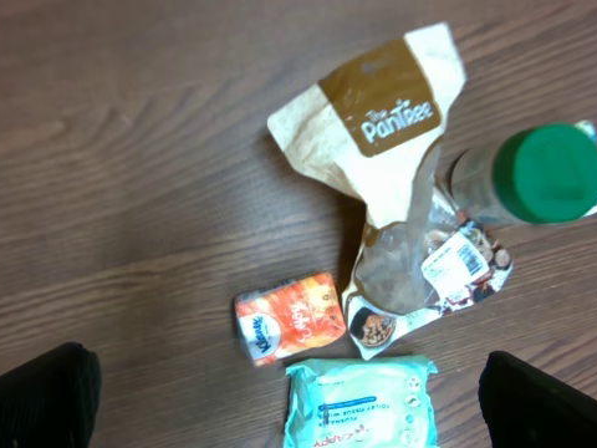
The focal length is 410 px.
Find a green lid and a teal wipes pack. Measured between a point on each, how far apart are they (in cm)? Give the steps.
Green lid: at (555, 174), depth ≈ 26.2 cm
Teal wipes pack: at (361, 405), depth ≈ 30.9 cm
Gap across the image ≈ 20.8 cm
Depth gap = 30.9 - 26.2 = 4.7 cm
Total distance = √(gap across the image² + depth gap²) = √(20.8² + 4.7²) = 21.3 cm
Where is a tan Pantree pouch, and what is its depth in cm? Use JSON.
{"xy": [377, 118], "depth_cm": 26.1}
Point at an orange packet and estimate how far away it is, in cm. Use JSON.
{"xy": [287, 319], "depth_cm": 30.1}
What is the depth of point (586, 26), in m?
0.357
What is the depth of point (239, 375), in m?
0.323
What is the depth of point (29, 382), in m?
0.073
